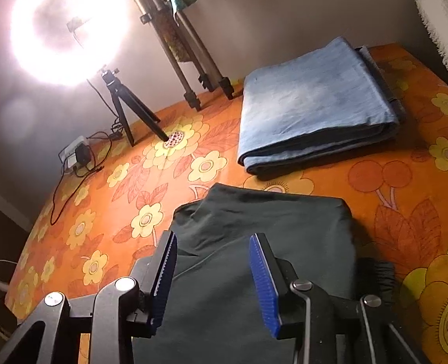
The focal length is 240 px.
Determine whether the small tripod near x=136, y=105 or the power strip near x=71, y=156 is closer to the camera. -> small tripod
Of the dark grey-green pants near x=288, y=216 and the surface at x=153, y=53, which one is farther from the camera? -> surface at x=153, y=53
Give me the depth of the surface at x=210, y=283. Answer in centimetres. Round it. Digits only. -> 22
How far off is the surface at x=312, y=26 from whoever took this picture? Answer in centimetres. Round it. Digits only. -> 44
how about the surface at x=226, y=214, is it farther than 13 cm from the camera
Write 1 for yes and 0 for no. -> 1
